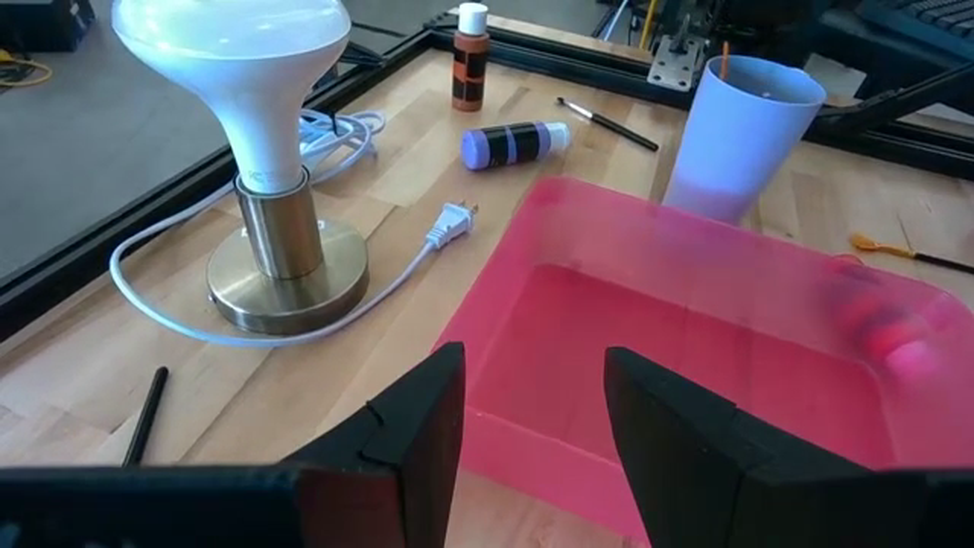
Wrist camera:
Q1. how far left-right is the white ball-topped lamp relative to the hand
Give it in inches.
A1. 4.1 to the left

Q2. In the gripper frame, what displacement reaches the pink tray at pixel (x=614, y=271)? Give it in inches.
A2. 3.0 to the right, 2.3 down and 9.1 forward

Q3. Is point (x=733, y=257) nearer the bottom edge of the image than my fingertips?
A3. no

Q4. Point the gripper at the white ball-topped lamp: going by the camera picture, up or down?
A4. up

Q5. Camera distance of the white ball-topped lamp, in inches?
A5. 7.4

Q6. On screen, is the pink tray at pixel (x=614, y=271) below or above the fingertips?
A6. above

